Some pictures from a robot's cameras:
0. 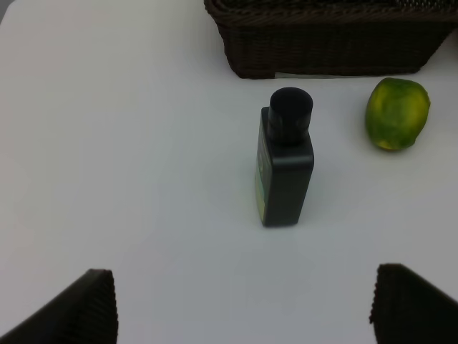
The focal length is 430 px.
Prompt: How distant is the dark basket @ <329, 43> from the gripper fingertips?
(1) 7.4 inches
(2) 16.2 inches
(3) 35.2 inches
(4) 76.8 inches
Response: 2

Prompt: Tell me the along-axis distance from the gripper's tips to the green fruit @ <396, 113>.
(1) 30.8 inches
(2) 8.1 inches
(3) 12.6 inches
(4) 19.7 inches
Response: 3

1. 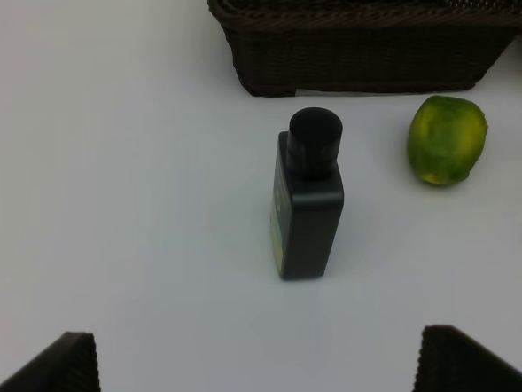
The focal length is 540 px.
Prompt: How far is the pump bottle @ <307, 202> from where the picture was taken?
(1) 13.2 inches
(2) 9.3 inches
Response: 1

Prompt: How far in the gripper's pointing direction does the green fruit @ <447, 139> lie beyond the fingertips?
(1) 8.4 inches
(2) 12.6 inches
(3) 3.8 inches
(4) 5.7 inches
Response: 2

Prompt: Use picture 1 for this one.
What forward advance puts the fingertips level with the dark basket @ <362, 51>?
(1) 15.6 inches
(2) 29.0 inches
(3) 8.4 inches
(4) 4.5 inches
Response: 1

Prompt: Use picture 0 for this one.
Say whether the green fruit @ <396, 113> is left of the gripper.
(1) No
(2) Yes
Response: 1

